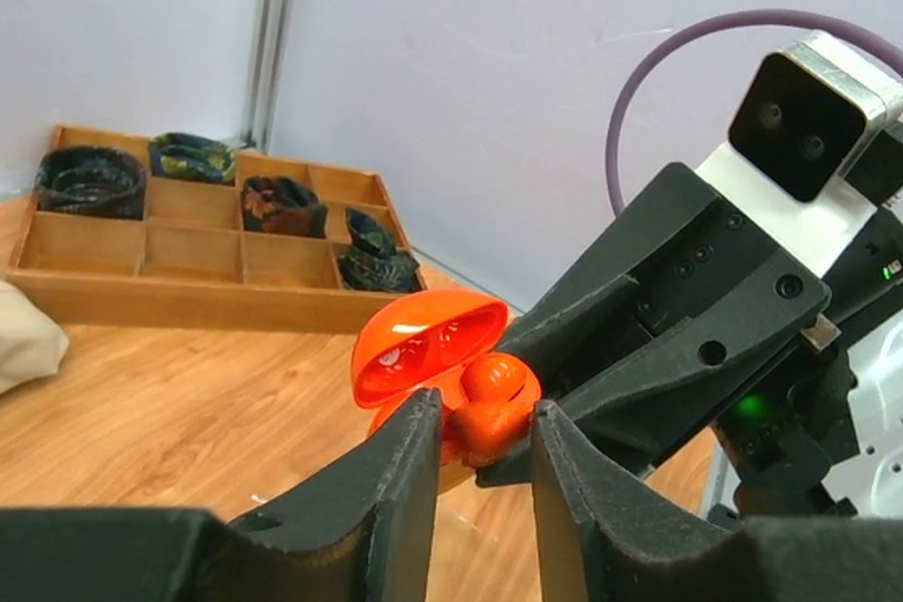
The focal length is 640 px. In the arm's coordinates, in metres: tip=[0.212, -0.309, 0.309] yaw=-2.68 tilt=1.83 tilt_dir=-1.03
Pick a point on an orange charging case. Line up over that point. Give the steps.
Orange charging case: at (433, 336)
Where the gripper would land: (474, 426)
Gap right in the picture ≈ -0.014 m
Gap up in the picture ≈ 0.016 m
Picture right, in the arm's axes = (cos(yaw), sin(yaw)) = (cos(-2.68), sin(-2.68)) = (-0.895, -0.445)
Picture up, in the arm's axes = (-sin(yaw), cos(yaw)) = (0.445, -0.895)
Move = gap right · picture right + gap up · picture up = -0.014 · (-0.895, -0.445) + 0.016 · (0.445, -0.895) = (0.020, -0.008) m
Target = tip + move = (0.212, -0.309) + (0.020, -0.008) = (0.232, -0.317) m
Distance to move = √(0.020² + (-0.008)²) = 0.022 m
Already lined up (within 0.02 m)? 0.022 ≥ 0.02, so no
